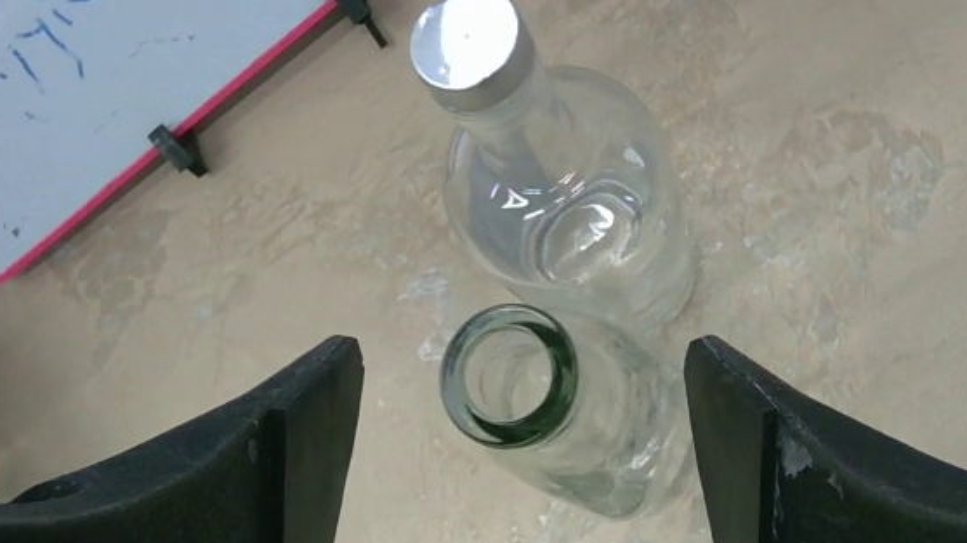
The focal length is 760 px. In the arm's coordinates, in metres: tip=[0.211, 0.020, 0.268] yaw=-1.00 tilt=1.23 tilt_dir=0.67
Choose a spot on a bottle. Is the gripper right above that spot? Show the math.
Bottle: at (561, 177)
Going straight down, the gripper lands at: (665, 459)
Offset right in the image ~ -0.014 m
Offset up in the image ~ 0.083 m
Image right, in the arm's axes = (cos(yaw), sin(yaw)) = (cos(-1.00), sin(-1.00)) = (0.540, -0.841)
Image up, in the arm's axes = (-sin(yaw), cos(yaw)) = (0.841, 0.540)
Move = offset right * image right + offset up * image up = -0.014 * (0.540, -0.841) + 0.083 * (0.841, 0.540) = (0.062, 0.057) m
New position = tip + move = (0.211, 0.020) + (0.062, 0.057) = (0.273, 0.077) m
Length of the move = sqrt(0.062**2 + 0.057**2) = 0.084 m
Lined up (within 0.02 m)? 0.084 >= 0.02, so no
